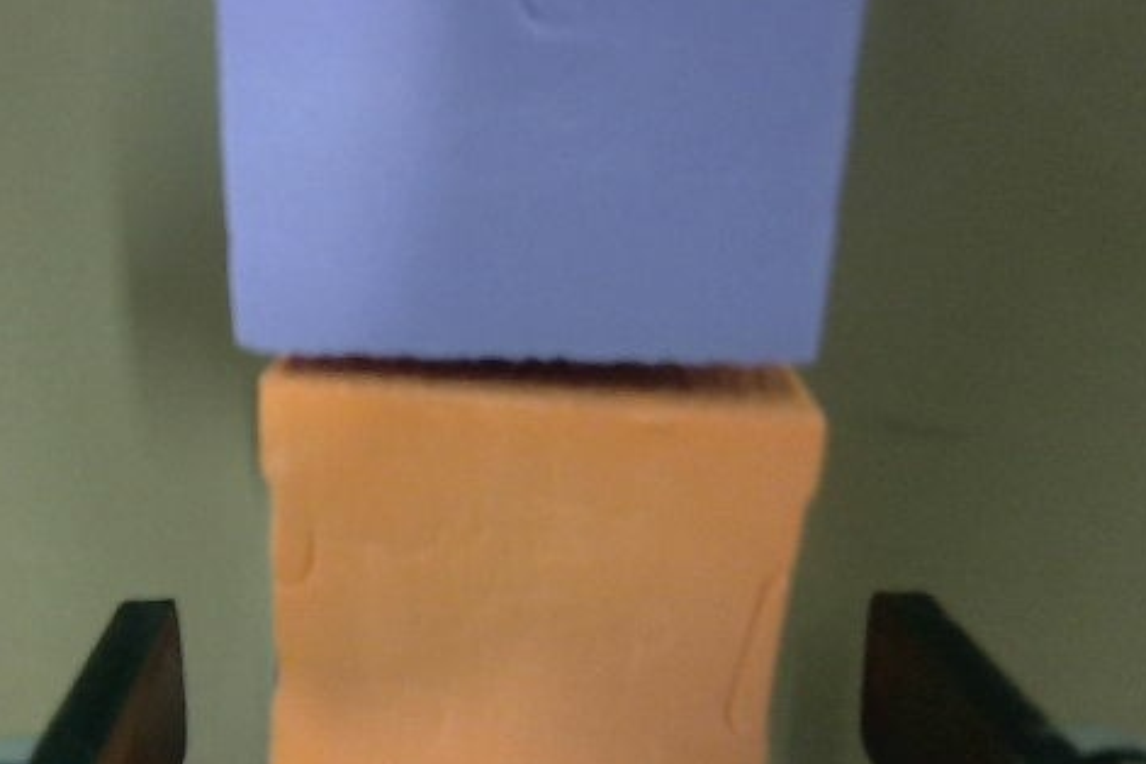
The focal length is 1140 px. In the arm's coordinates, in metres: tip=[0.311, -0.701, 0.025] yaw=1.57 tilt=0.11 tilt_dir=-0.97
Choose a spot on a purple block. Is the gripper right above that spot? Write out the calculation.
Purple block: at (543, 3)
Where the gripper would land: (522, 618)
Error right in the image ~ 0.004 m
Error up in the image ~ 0.081 m
Image right, in the arm's axes = (cos(yaw), sin(yaw)) = (cos(1.57), sin(1.57)) = (0.001, 1.000)
Image up, in the arm's axes = (-sin(yaw), cos(yaw)) = (-1.000, 0.001)
Move = error right * image right + error up * image up = 0.004 * (0.001, 1.000) + 0.081 * (-1.000, 0.001) = (-0.081, 0.004) m
Goal = tip + move = (0.311, -0.701) + (-0.081, 0.004) = (0.230, -0.697) m
Distance to move = sqrt((-0.081)**2 + 0.004**2) = 0.081 m
Lined up (within 0.02 m)? 0.081 >= 0.02, so no
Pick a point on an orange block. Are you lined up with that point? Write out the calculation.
Orange block: at (536, 558)
Where the gripper would land: (522, 618)
Error right in the image ~ 0.003 m
Error up in the image ~ 0.026 m
Image right, in the arm's axes = (cos(yaw), sin(yaw)) = (cos(1.57), sin(1.57)) = (0.001, 1.000)
Image up, in the arm's axes = (-sin(yaw), cos(yaw)) = (-1.000, 0.001)
Move = error right * image right + error up * image up = 0.003 * (0.001, 1.000) + 0.026 * (-1.000, 0.001) = (-0.026, 0.003) m
Goal = tip + move = (0.311, -0.701) + (-0.026, 0.003) = (0.285, -0.698) m
Distance to move = sqrt((-0.026)**2 + 0.003**2) = 0.026 m
Lined up (within 0.02 m)? 0.026 >= 0.02, so no
